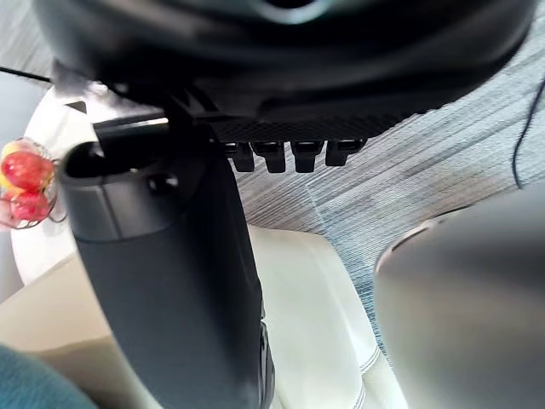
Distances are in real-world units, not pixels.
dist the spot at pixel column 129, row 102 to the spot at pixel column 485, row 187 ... 59.3 centimeters
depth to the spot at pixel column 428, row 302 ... 8.6 centimeters
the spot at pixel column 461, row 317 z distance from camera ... 7.9 centimeters
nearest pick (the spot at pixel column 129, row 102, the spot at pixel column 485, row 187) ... the spot at pixel column 129, row 102
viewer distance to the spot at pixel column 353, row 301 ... 49.4 centimeters
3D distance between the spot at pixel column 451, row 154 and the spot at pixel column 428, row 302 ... 52.4 centimeters
